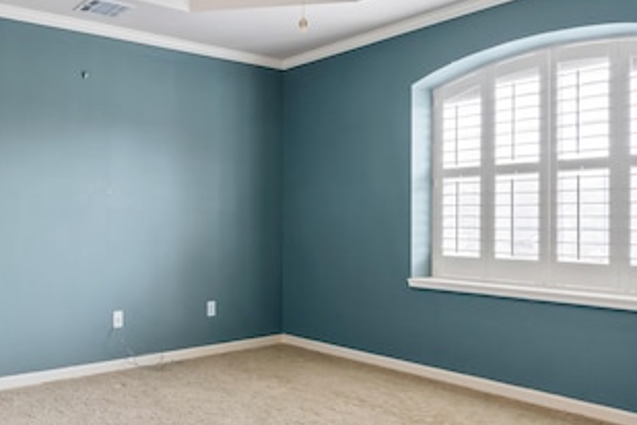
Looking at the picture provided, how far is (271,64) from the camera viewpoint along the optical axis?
5.62 m

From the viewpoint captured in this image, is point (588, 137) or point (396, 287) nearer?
point (588, 137)

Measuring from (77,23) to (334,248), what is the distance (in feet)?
8.63

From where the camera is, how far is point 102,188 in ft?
14.7

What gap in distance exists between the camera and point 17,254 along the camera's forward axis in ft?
13.2

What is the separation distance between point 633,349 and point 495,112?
170 cm

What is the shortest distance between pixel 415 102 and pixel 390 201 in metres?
0.74

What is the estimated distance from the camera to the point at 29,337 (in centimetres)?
407

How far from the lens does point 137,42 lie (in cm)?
469

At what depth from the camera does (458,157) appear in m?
4.67

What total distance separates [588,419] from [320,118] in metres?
2.96

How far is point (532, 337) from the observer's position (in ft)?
13.3

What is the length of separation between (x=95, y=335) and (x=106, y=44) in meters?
2.13

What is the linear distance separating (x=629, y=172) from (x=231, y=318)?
10.2ft

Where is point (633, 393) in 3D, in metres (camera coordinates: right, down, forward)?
(1.67, 0.97, 3.65)

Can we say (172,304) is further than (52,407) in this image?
Yes

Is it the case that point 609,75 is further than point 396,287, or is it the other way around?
point 396,287

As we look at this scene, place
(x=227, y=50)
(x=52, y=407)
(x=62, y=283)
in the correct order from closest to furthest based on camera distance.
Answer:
(x=52, y=407), (x=62, y=283), (x=227, y=50)

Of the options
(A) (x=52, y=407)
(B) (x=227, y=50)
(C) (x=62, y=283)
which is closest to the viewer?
(A) (x=52, y=407)

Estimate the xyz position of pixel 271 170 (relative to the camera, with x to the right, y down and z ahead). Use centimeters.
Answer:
(-45, -38, 566)

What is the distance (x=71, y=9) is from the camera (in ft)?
13.3

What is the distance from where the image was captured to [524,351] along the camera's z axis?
4104 mm

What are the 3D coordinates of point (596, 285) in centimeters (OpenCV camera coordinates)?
(159, 43, 395)
